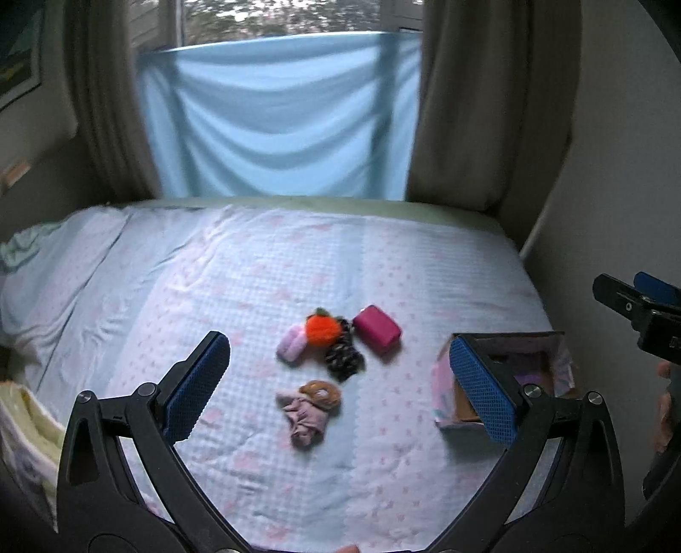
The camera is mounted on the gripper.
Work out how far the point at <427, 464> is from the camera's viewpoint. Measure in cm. 35.4cm
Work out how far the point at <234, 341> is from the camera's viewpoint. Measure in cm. 54.3cm
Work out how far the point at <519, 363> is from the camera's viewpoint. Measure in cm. 47.7cm
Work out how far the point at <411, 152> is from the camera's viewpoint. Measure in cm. 86.2cm
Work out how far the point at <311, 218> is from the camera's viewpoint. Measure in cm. 86.1cm
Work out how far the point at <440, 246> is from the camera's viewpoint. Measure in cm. 77.7cm
